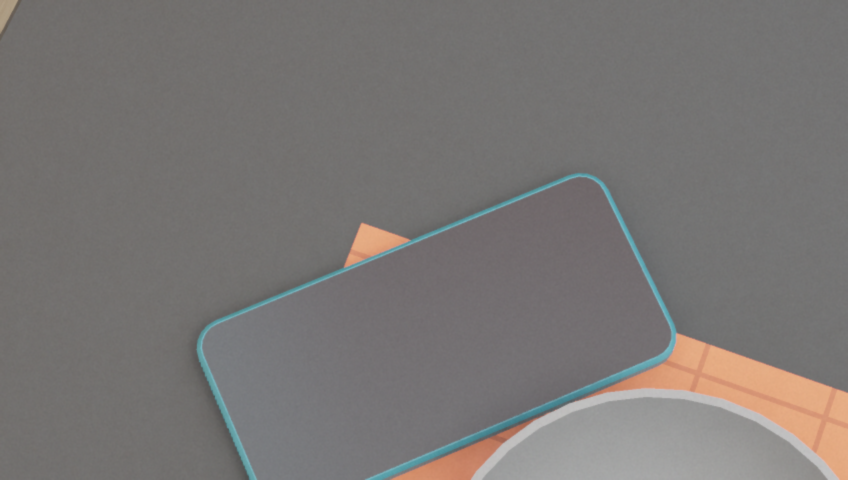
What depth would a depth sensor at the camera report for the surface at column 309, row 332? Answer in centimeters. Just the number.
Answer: 94.8
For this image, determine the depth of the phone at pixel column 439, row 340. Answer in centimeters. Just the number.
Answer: 94.7
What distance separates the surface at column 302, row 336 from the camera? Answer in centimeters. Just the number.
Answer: 94.8
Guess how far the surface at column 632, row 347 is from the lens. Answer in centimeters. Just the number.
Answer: 94.7
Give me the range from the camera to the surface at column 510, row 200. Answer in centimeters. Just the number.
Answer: 96.6
